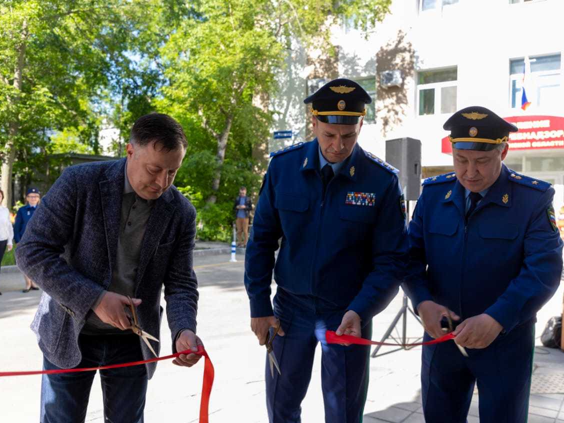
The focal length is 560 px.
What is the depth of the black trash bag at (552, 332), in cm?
617.6
